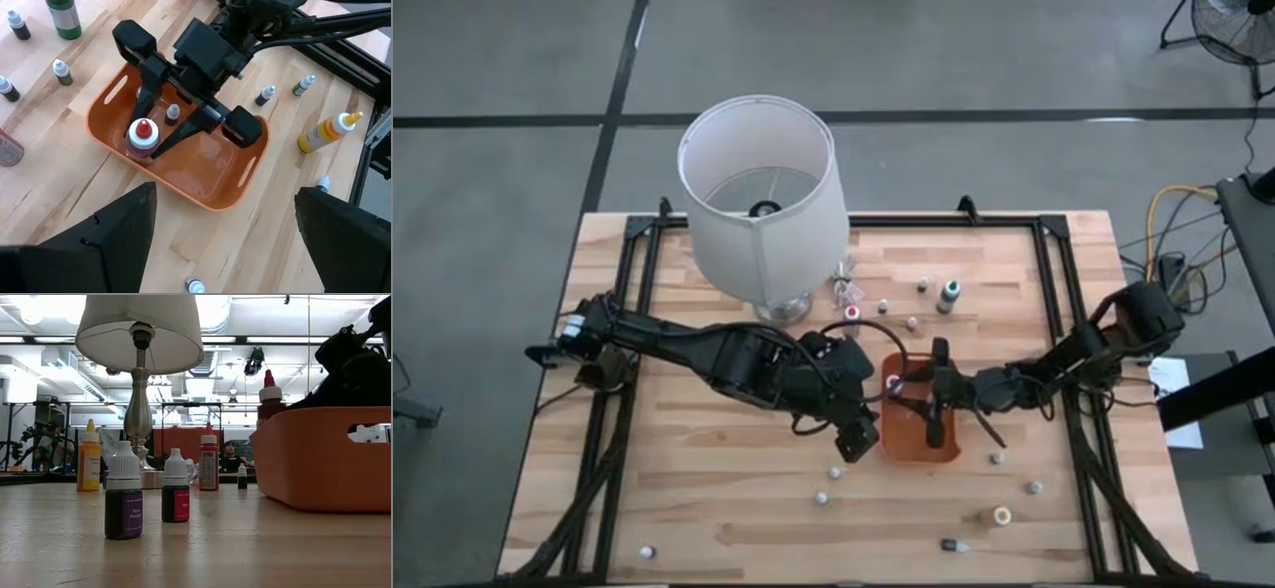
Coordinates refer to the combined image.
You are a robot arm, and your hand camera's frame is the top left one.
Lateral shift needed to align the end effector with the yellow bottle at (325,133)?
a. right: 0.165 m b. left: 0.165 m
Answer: a
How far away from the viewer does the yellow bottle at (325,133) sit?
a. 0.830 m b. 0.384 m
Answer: b
